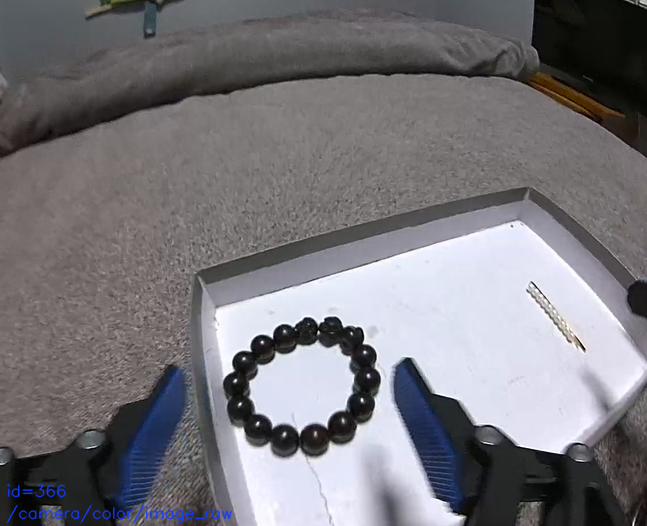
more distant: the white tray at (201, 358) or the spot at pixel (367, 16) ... the spot at pixel (367, 16)
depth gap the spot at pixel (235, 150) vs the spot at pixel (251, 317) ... 188 mm
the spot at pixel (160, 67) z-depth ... 563 mm
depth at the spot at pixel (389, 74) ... 686 mm
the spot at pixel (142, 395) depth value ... 177 mm
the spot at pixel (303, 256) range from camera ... 231 mm
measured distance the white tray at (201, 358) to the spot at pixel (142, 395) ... 52 mm
